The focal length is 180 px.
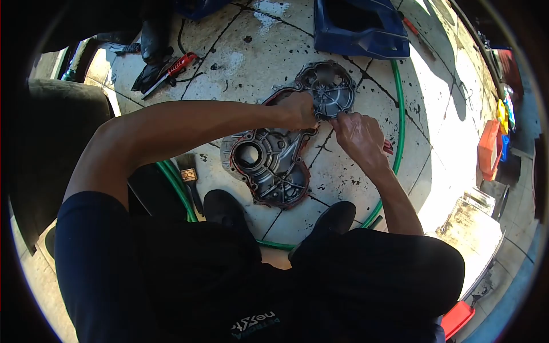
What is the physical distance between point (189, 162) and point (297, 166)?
11.20 inches

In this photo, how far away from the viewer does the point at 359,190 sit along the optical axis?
1.662 ft

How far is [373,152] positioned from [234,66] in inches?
15.07

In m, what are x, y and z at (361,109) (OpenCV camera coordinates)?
(0.236, -0.196, 0.431)

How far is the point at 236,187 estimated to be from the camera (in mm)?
474

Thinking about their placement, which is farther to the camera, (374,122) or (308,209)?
(308,209)

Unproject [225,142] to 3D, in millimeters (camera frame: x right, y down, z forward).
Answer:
(-133, -90, 422)

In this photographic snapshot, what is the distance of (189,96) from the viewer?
388mm

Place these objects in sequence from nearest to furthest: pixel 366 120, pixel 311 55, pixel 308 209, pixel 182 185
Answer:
pixel 366 120
pixel 311 55
pixel 182 185
pixel 308 209

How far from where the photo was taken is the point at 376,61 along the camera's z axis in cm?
38.2

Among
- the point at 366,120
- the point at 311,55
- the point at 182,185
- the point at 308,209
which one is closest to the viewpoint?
the point at 366,120

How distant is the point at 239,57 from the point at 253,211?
1.406 ft

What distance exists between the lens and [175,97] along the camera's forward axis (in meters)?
0.38

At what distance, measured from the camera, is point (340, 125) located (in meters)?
0.31

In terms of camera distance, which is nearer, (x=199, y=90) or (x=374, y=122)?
(x=374, y=122)

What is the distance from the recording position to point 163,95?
37.5cm

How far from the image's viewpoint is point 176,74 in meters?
0.35

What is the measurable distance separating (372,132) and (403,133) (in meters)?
0.28

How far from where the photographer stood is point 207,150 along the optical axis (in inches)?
17.04

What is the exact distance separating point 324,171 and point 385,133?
23.4 cm

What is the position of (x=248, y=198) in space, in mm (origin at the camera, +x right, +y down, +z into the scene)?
(-83, 56, 483)

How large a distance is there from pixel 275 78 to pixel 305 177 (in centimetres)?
26.8
